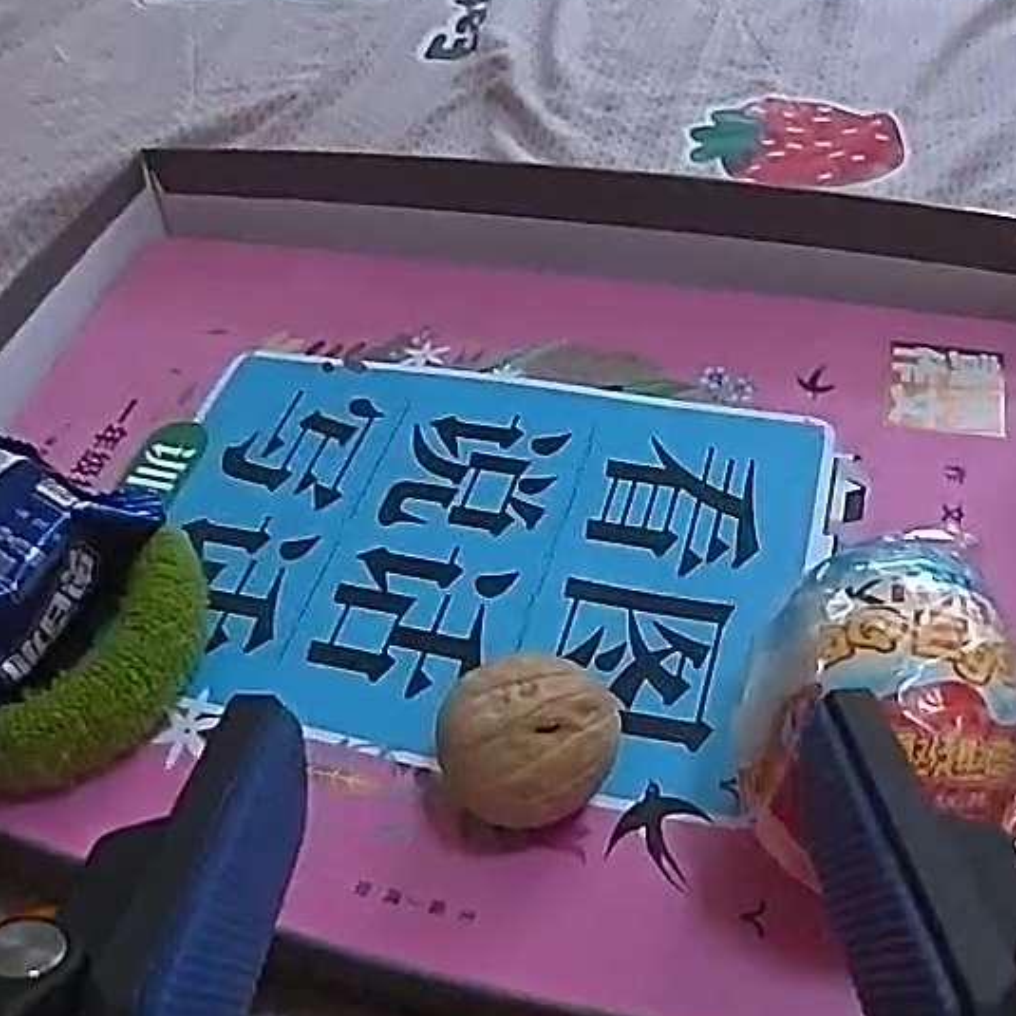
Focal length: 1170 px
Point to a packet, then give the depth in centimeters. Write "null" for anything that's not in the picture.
<10, 563>, 22.3 centimeters

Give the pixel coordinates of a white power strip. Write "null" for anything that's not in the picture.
null

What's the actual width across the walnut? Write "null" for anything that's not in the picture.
approx. 3.3 centimeters

